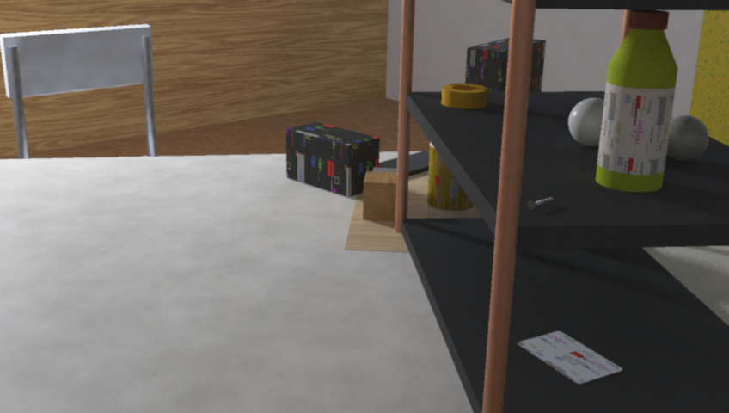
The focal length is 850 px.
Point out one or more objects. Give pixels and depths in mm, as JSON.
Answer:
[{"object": "ball", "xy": [587, 121], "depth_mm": 819}, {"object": "bottle", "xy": [638, 107], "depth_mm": 683}]

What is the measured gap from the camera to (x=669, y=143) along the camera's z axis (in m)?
0.784

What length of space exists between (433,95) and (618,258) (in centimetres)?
30.1

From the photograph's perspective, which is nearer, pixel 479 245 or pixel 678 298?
pixel 678 298

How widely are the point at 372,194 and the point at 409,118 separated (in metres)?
0.137

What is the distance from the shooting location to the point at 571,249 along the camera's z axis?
3.451 feet

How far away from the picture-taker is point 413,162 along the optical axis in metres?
1.451

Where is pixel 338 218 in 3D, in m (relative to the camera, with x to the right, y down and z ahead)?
(-0.037, 0.018, 1.198)

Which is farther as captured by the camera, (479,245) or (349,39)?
(349,39)

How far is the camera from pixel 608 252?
3.432 ft

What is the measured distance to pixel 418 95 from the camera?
3.521 ft

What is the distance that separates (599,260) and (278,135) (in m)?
3.819

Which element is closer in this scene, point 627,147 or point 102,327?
point 627,147

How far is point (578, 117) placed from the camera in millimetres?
825

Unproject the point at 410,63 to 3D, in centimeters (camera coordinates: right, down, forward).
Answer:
(5.8, -18.0, 107.5)

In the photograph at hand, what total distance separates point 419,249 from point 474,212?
21.9cm

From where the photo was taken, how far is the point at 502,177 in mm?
602

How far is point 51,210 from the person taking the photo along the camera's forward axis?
1210mm
